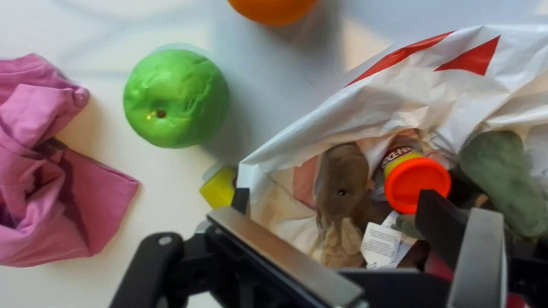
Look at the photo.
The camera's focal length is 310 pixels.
Which side of the image centre has room free of the plastic bag at (432, 94), left or right?
left
To slide the brown moose toy horizontally in the image until it touches the green apple-like ball, which way does the brown moose toy move, right or left?
left
Does nudging the brown moose toy toward the right edge of the picture mean closing in on the green apple-like ball sideways?
no
Sliding a ruler held flat across the picture from its bottom edge upward, which of the green apple-like ball or the brown moose toy does the ruler reach first?
the brown moose toy
